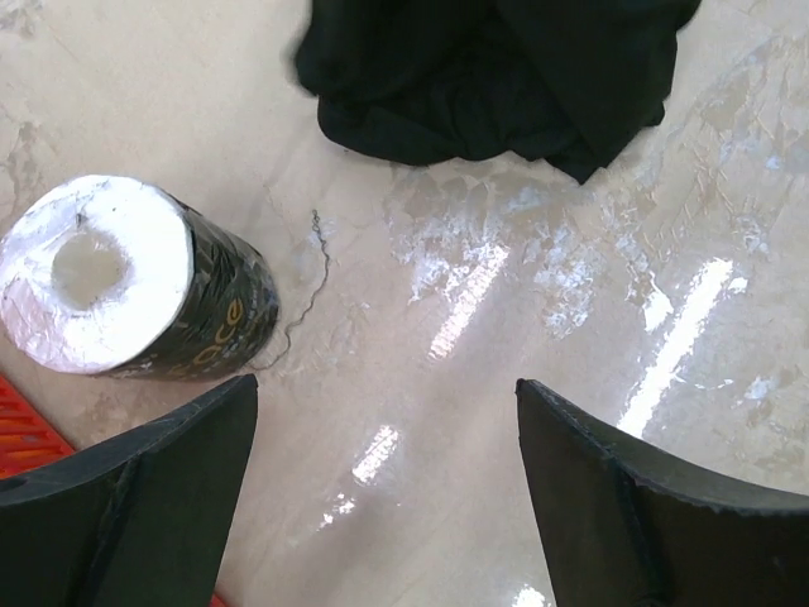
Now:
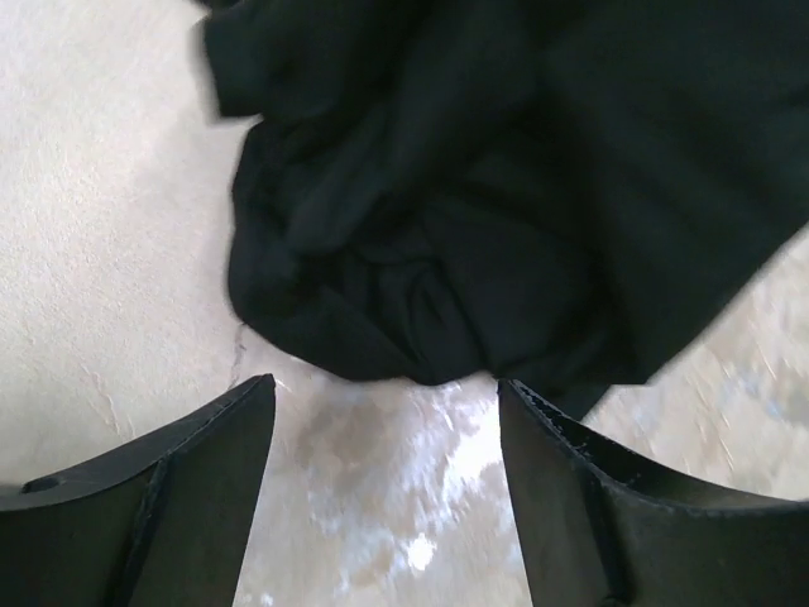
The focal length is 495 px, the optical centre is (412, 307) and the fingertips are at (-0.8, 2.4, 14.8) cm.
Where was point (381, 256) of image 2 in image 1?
[433, 79]
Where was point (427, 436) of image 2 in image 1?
[470, 196]
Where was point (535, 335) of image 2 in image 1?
[533, 116]
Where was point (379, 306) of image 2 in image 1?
[429, 109]
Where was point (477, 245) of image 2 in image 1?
[490, 56]
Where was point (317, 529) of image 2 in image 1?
[396, 260]
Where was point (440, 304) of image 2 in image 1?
[471, 103]
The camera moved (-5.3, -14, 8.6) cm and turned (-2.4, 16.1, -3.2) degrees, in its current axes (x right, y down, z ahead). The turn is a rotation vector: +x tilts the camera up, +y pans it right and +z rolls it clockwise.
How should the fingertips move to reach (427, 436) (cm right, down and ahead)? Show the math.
In image 1: (470, 196)
Lens distortion: small
Without the rotation = (470, 196) rotated by (2.4, -16.1, 3.2) degrees = (337, 173)
Disparity in y = 173 - 436 = -263 px
Pixels from centre = 173 - 307 = -134 px
Depth = (focal length * move down - pixels from centre * move ahead) / disparity = (495 * (-14) - (-134) * 8.6) / (-263) = (-6930 - (-1152.4)) / (-263) = -5777.6 / (-263) = 22.0 cm
Right of the camera = (x - centre x) * depth / focal length = (427 - 412) * 22.0 / 495 = 0.7 cm
Down from the camera = (y - centre y) * depth / focal length = (436 - 307) * 22.0 / 495 = 5.7 cm
Offset = (right, down, depth) - fingertips = (0.7, 5.7, 22.0) - (-0.8, 2.4, 14.8) = (1.5, 3.3, 7.2) cm
Between the fingers? no
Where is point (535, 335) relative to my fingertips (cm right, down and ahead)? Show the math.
In image 1: (533, 116)
Lens distortion: small
Without the rotation = (533, 116) rotated by (2.4, -16.1, 3.2) degrees = (403, 101)
Disparity in y = 101 - 335 = -234 px
Pixels from centre = 101 - 307 = -206 px
Depth = (focal length * move down - pixels from centre * move ahead) / disparity = (495 * (-14) - (-206) * 8.6) / (-234) = (-6930 - (-1771.6)) / (-234) = -5158.4 / (-234) = 22.0 cm
Right of the camera = (x - centre x) * depth / focal length = (535 - 412) * 22.0 / 495 = 5.5 cm
Down from the camera = (y - centre y) * depth / focal length = (335 - 307) * 22.0 / 495 = 1.2 cm
Offset = (right, down, depth) - fingertips = (5.5, 1.2, 22.0) - (-0.8, 2.4, 14.8) = (6.3, -1.2, 7.2) cm
Between the fingers? no
